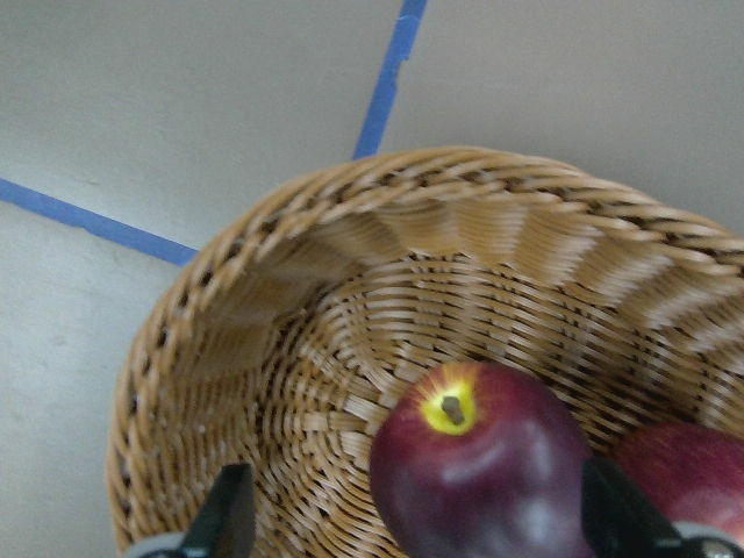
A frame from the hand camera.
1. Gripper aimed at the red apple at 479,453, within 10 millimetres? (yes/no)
no
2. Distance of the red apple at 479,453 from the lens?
Depth: 179 millimetres.
